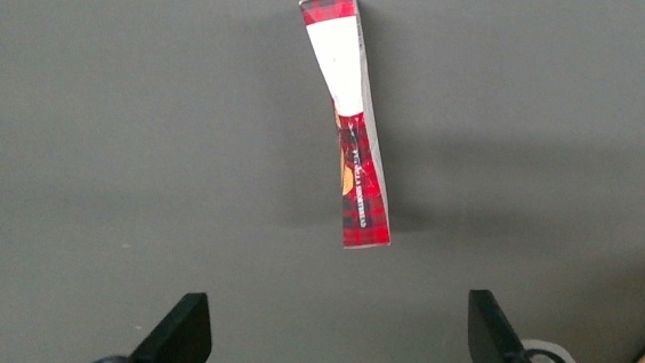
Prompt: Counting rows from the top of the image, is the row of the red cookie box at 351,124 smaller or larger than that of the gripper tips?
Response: smaller

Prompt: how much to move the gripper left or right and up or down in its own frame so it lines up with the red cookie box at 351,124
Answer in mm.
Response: 1 millimeter left, 43 millimeters up

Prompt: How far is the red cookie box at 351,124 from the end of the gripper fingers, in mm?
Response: 211 millimeters

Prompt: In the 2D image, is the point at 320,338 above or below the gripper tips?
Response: below

